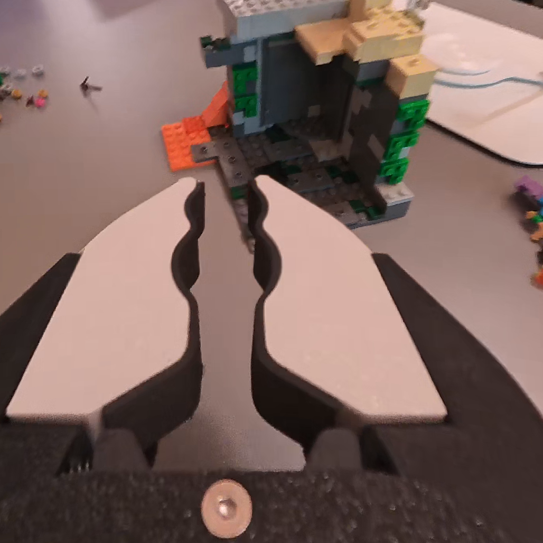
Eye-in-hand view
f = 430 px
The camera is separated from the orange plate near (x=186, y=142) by 28.8 centimetres.
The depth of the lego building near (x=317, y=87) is 27.9 centimetres.
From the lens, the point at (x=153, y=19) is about 40.0 centimetres away.
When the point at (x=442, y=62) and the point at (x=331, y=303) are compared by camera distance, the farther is the point at (x=442, y=62).
